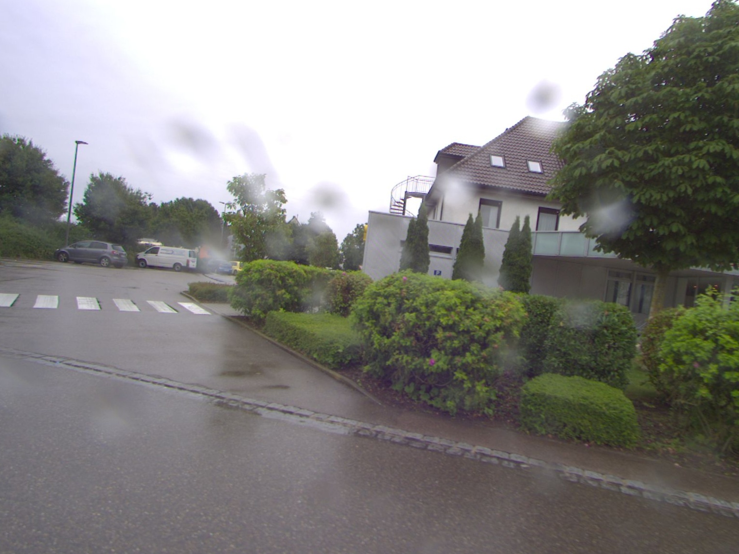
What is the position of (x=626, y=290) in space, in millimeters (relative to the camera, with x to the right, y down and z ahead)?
(11392, 562, 20221)

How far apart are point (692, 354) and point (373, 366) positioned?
4.04 m

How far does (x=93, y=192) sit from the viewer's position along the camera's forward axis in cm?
3927

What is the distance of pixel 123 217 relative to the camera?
129 feet

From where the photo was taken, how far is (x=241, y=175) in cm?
1674

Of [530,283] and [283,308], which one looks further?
[530,283]

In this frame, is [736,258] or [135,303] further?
[135,303]

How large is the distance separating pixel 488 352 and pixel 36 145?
39911 mm

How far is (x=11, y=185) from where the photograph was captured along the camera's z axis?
31742mm

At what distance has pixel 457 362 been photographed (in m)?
5.68

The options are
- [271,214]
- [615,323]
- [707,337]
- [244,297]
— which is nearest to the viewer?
[707,337]

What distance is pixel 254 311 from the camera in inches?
421

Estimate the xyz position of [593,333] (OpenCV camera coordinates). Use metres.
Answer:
(3.23, 0.79, 6.62)

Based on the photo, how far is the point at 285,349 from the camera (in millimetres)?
8710

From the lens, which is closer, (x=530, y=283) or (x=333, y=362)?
(x=333, y=362)

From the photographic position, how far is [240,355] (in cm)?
786

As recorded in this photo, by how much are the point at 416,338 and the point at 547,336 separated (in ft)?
10.4

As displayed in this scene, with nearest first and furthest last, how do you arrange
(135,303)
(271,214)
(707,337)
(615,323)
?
1. (707,337)
2. (615,323)
3. (135,303)
4. (271,214)

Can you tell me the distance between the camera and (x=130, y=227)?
130 ft

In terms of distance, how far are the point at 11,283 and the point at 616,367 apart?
1617 centimetres

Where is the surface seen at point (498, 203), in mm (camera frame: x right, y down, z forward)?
(6908, -3772, 24988)

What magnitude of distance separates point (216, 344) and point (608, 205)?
8.14 meters

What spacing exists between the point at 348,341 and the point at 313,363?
2.17 ft
